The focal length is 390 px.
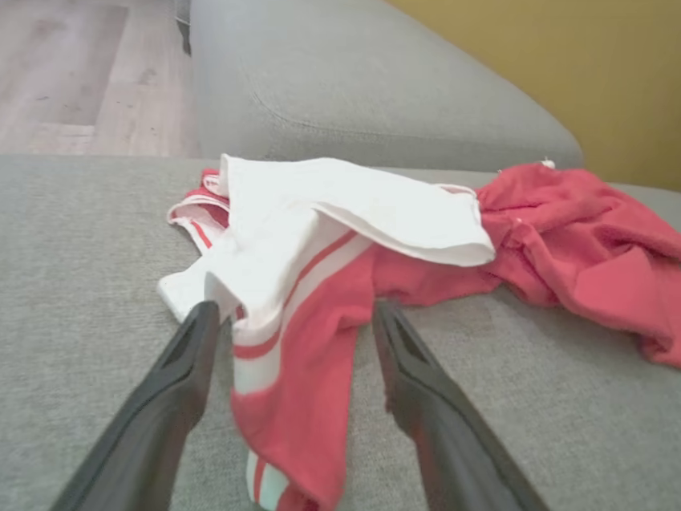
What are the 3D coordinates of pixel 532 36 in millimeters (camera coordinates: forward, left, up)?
(827, -373, 428)

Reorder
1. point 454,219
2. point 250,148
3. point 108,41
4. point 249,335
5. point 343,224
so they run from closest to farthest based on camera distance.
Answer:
1. point 249,335
2. point 343,224
3. point 454,219
4. point 250,148
5. point 108,41

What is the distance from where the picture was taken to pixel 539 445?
16.5 cm

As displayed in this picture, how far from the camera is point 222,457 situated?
12.7 centimetres

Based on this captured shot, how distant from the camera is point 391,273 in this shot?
0.601 feet

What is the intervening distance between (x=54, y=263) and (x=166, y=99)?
113.8 centimetres

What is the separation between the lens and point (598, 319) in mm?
199

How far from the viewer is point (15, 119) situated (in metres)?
0.882

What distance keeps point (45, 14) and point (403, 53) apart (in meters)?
1.595

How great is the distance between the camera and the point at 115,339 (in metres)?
0.151

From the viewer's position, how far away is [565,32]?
0.762 metres

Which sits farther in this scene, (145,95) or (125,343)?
(145,95)

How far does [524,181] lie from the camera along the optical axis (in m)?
0.302

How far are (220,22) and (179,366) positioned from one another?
2.720 feet

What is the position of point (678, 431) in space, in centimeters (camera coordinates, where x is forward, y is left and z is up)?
(19.2, -16.1, -8.4)

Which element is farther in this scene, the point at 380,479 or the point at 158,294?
the point at 158,294

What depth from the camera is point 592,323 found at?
0.234m

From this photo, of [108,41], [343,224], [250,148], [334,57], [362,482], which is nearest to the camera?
[362,482]

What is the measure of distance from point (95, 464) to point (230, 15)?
84.6 cm

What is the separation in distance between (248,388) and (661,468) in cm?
18.8

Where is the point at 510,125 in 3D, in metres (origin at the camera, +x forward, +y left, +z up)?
(0.610, -0.245, 0.188)

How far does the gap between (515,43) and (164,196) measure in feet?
2.877
